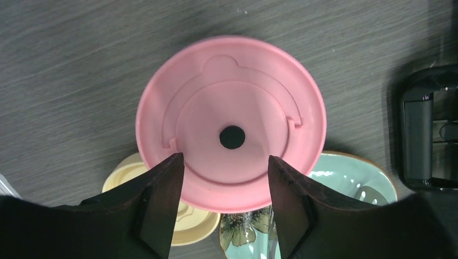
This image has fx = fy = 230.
Prompt: If a printer prints this photo starting from its top edge, which of the cream lid at (186,229) or the flat pink lid at (231,108) gets printed first?
(1) the cream lid
(2) the flat pink lid
Response: (2) the flat pink lid

Prompt: Could a small leftward step, from the camera's view, help line the gripper up with the cream lid at (186,229)?
(1) no
(2) yes
Response: (2) yes

